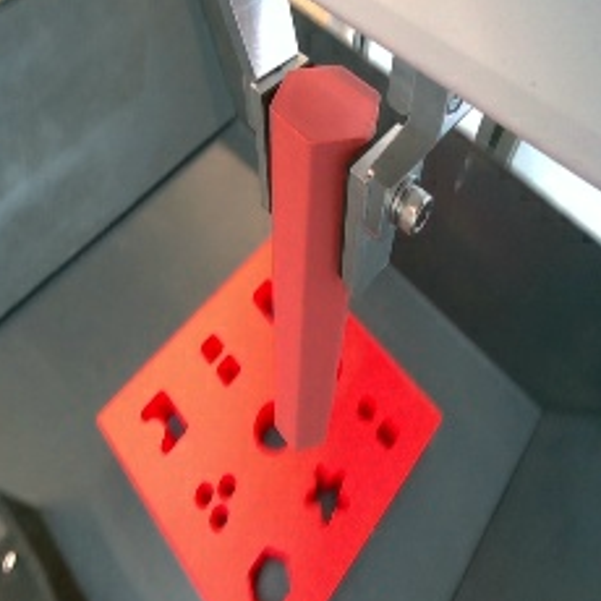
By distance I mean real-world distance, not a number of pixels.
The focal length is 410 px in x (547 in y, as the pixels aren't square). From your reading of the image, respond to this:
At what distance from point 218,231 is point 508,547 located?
1.330 ft

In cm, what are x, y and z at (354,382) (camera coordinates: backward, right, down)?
(-39.2, 5.2, 6.0)

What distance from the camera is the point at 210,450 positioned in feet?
1.198

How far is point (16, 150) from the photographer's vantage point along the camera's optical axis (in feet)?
1.515

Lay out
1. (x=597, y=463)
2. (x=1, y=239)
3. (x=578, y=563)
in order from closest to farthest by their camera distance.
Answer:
(x=578, y=563), (x=597, y=463), (x=1, y=239)

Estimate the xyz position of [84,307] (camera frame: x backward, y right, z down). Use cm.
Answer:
(-47.5, -25.1, 0.6)

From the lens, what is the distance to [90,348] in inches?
17.91

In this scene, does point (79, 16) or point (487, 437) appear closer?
point (487, 437)

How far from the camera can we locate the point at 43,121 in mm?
473

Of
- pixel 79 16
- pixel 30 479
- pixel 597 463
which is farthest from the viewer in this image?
pixel 79 16

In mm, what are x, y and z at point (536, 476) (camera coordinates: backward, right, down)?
(-388, 229, 128)

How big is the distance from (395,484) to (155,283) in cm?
32.0

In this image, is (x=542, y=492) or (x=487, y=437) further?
(x=487, y=437)

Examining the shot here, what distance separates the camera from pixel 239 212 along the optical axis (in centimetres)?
53.1

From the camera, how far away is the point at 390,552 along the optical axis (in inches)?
14.97

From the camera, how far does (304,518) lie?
0.344 meters

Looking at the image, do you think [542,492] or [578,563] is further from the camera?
[542,492]

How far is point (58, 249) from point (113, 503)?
240 mm

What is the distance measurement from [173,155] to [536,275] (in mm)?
449

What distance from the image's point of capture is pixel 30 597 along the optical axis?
355mm

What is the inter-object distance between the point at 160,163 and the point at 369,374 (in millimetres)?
350

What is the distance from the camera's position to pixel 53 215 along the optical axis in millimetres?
482

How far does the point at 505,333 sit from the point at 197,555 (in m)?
0.345
